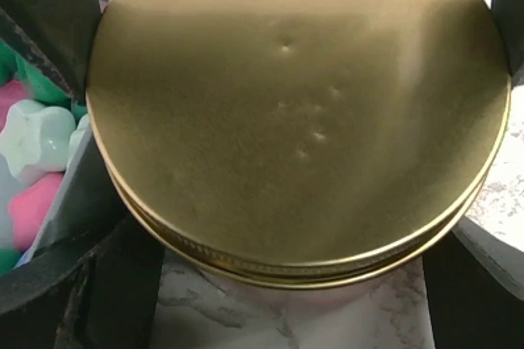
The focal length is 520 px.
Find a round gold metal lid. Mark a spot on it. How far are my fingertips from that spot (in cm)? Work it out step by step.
Where the fingertips would meet: at (297, 207), depth ≈ 14.9 cm
Round gold metal lid: at (300, 75), depth ≈ 9.7 cm
Ahead = object depth − fingertip depth = 9.7 − 14.9 = -5.2 cm
Right of the fingertips ≈ 0.1 cm
Down from the fingertips ≈ -3.1 cm
Total distance = √(ahead² + right² + down²) = √((-5.2)² + 0.1² + (-3.1)²) = 6.1 cm
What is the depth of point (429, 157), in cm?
9.1
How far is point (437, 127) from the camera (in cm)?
9.3
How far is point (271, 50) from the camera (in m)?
0.099
